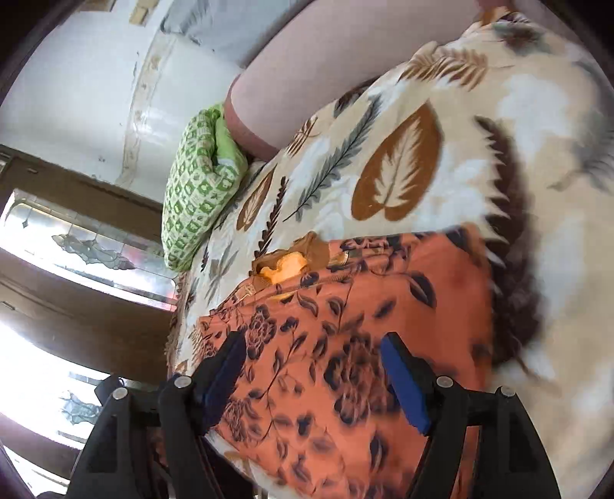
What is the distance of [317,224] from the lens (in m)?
0.298

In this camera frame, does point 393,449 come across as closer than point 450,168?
Yes

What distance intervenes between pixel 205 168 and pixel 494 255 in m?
0.604

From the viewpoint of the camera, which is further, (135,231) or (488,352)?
(135,231)

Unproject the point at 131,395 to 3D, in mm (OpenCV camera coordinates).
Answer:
(-71, 49, 62)

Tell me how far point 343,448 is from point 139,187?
4.898 ft

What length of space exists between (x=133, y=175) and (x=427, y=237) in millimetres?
1458

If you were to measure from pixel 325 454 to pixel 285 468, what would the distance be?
0.232ft

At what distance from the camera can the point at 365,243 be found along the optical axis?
8.70 inches

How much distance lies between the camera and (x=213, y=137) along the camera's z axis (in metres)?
0.575

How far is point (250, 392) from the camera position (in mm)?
260

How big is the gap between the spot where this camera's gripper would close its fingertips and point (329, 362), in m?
0.075

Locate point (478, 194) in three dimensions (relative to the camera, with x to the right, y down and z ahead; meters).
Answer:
(0.134, -0.060, 0.146)

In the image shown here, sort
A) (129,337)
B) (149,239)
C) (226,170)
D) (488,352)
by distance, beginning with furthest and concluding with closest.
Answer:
(149,239), (129,337), (226,170), (488,352)

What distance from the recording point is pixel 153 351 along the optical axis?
0.963m

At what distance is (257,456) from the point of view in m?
0.226

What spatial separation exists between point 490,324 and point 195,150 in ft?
2.284

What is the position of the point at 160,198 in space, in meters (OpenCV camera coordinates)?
(-0.882, -0.416, 1.129)

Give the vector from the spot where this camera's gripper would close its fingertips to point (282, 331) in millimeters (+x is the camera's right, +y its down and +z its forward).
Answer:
(-32, 30, 120)

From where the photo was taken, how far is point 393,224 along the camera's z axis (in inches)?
8.25

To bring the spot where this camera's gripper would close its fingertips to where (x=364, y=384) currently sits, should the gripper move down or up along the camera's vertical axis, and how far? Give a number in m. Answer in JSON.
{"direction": "down", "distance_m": 0.050}

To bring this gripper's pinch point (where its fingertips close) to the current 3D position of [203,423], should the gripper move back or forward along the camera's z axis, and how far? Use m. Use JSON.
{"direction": "back", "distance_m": 0.069}

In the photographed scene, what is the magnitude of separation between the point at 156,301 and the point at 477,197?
1.331 m

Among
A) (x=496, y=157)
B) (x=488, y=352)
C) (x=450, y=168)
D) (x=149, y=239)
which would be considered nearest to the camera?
(x=488, y=352)

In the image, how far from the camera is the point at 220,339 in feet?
1.201

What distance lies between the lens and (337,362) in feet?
0.602

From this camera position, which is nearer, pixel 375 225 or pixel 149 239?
pixel 375 225
